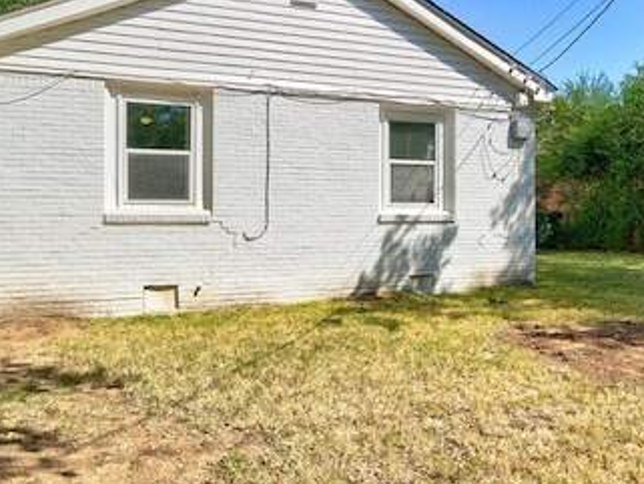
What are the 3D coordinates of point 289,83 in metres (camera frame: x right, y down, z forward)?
(-0.45, -2.15, 7.32)

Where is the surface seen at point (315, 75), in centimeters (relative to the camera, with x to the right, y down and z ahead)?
(-10, -231, 749)

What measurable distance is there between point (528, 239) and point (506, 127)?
1.84m

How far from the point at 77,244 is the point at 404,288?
14.9ft

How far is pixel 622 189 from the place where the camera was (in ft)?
51.9

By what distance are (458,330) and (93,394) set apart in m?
3.81

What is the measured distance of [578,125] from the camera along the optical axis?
1812 cm

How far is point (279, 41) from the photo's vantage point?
728cm

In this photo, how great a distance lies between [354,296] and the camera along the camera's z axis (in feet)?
26.2

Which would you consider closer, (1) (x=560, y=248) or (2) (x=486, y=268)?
(2) (x=486, y=268)

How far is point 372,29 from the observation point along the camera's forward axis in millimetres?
7823

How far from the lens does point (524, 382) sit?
4538 millimetres

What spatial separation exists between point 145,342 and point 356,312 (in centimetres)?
267

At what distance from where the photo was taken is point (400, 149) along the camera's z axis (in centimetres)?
828

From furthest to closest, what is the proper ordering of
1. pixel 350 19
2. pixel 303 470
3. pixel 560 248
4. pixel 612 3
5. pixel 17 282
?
pixel 560 248
pixel 612 3
pixel 350 19
pixel 17 282
pixel 303 470

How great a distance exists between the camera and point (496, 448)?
337 cm

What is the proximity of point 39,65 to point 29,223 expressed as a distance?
6.01 ft

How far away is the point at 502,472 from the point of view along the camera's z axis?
308cm

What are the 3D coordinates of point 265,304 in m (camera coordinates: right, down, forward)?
(-0.78, 0.80, 7.44)

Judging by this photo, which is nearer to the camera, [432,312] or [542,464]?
[542,464]

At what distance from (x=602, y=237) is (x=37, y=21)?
1547cm

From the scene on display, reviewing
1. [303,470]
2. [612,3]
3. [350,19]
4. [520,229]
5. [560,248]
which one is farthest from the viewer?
[560,248]

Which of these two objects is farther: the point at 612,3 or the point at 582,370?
the point at 612,3
